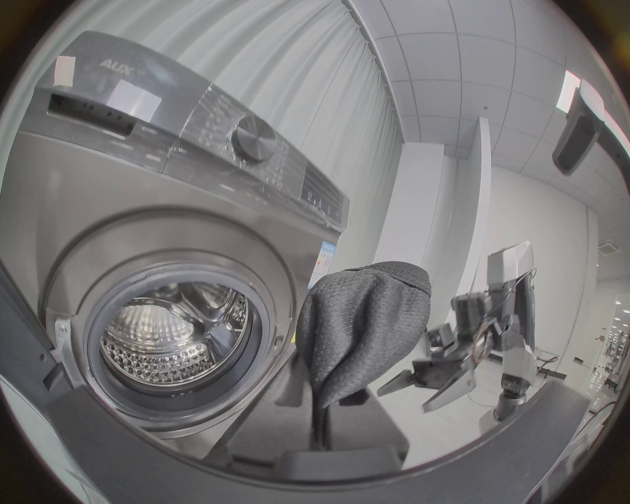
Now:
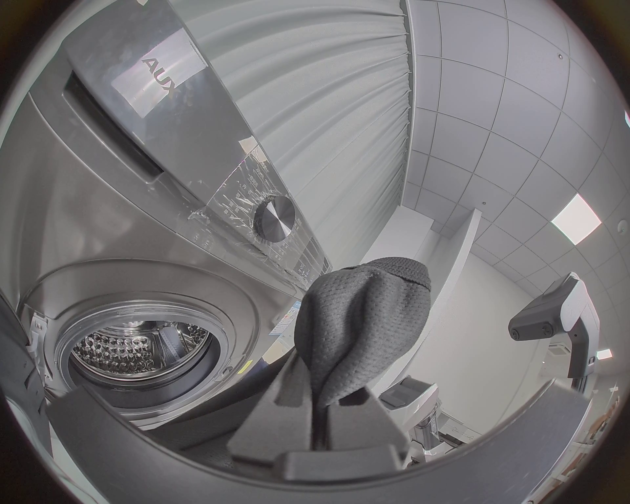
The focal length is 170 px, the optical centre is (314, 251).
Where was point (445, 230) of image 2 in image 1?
[459, 151]
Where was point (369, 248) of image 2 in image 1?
[391, 195]
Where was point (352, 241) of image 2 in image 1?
[371, 193]
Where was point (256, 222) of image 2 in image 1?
[235, 146]
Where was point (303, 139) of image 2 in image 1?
[276, 108]
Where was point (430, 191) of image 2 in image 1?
[428, 116]
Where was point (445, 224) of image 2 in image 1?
[457, 144]
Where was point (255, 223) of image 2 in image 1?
[235, 147]
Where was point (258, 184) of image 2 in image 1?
[224, 112]
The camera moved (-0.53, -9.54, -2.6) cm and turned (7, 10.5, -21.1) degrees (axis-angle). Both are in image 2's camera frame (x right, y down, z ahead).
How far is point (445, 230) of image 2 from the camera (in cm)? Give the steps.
Match in image 1: (459, 151)
Lens distortion: too large to triangulate
Depth: about 256.7 cm
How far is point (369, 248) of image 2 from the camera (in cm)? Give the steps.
Match in image 1: (391, 195)
Lens distortion: too large to triangulate
Depth: about 267.6 cm
